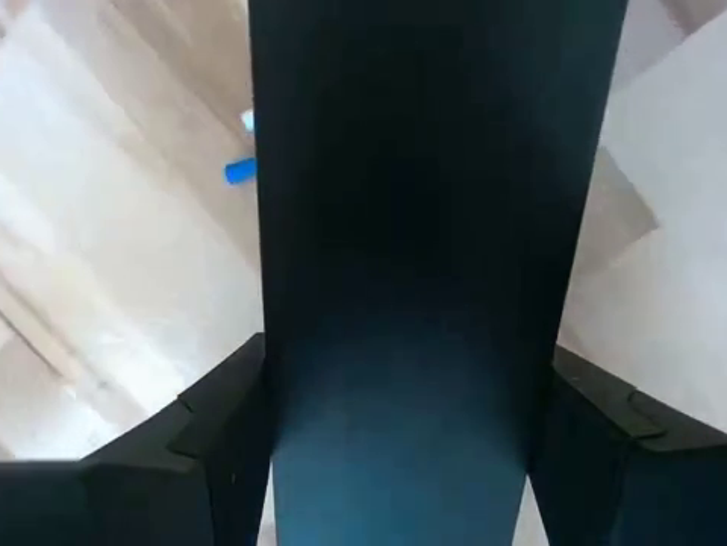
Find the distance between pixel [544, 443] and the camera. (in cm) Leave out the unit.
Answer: 8.0
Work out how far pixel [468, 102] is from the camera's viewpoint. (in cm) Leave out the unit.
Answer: 6.6
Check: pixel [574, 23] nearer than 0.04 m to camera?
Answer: No.
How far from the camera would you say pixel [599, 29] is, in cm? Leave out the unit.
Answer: 6.3
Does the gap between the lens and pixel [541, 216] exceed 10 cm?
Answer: No.
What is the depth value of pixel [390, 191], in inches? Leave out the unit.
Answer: 2.8
